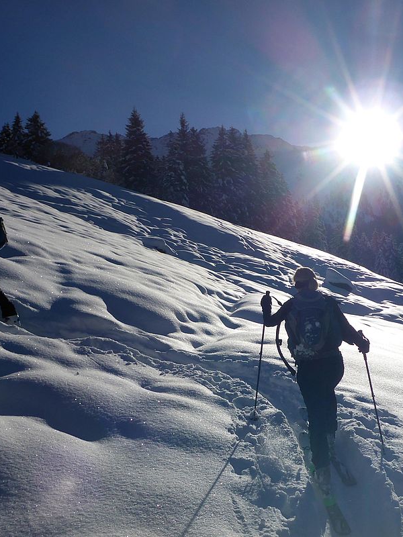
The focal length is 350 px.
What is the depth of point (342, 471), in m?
3.268
